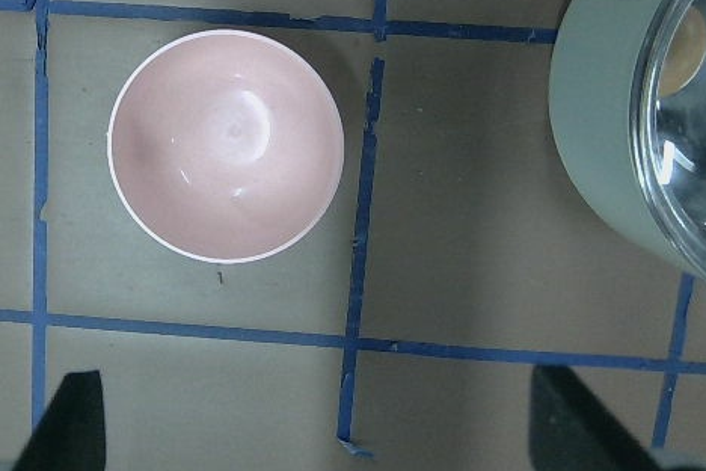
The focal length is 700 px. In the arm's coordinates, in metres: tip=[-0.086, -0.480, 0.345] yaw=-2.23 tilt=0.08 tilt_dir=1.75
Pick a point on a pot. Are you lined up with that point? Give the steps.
Pot: pixel (643, 58)
Spot straight below the gripper: (301, 140)
Error right in the image ≈ 0.178 m
Error up in the image ≈ 0.061 m
Image right, in the arm's axes = (cos(yaw), sin(yaw)) = (cos(-2.23), sin(-2.23)) = (-0.612, -0.790)
Image up, in the arm's axes = (-sin(yaw), cos(yaw)) = (0.790, -0.612)
Move = error right × image right + error up × image up = 0.178 × (-0.612, -0.790) + 0.061 × (0.790, -0.612) = (-0.061, -0.178) m
Target = tip + move = (-0.086, -0.480) + (-0.061, -0.178) = (-0.147, -0.658) m
Length of the move = √((-0.061)² + (-0.178)²) = 0.188 m
Lined up (within 0.02 m)? 0.188 ≥ 0.02, so no
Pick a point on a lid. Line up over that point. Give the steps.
Lid: pixel (684, 92)
Spot straight below the gripper: (301, 140)
Error right in the image ≈ 0.244 m
Error up in the image ≈ 0.033 m
Image right, in the arm's axes = (cos(yaw), sin(yaw)) = (cos(-2.23), sin(-2.23)) = (-0.612, -0.790)
Image up, in the arm's axes = (-sin(yaw), cos(yaw)) = (0.790, -0.612)
Move = error right × image right + error up × image up = 0.244 × (-0.612, -0.790) + 0.033 × (0.790, -0.612) = (-0.123, -0.213) m
Target = tip + move = (-0.086, -0.480) + (-0.123, -0.213) = (-0.209, -0.693) m
Length of the move = √((-0.123)² + (-0.213)²) = 0.246 m
Lined up to begin with (within 0.02 m)? 0.246 ≥ 0.02, so no
